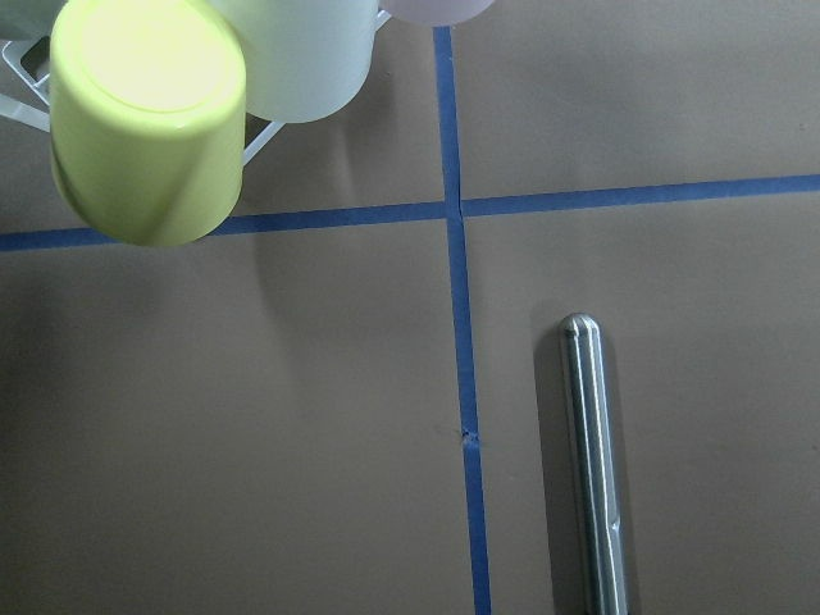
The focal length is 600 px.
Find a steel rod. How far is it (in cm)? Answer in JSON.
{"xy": [592, 463], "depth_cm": 33.3}
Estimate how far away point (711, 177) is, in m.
0.342
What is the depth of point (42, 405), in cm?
33.7
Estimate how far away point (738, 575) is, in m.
0.356
